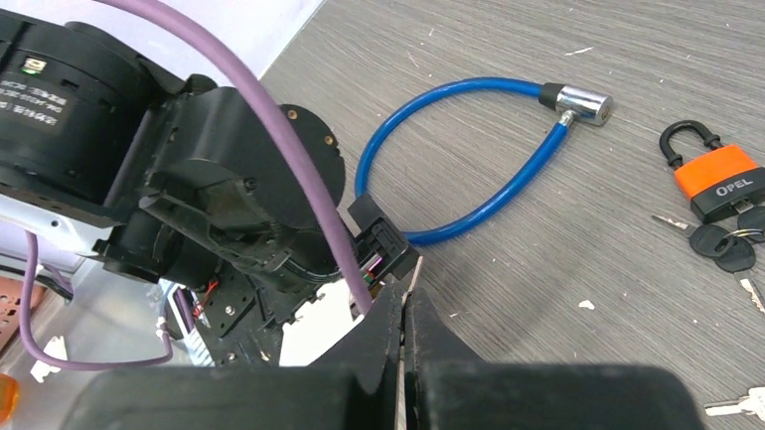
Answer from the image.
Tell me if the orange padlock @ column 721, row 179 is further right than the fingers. yes
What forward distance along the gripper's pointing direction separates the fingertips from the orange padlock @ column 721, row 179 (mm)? That'd be 132 mm.
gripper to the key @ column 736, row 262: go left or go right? That's right.
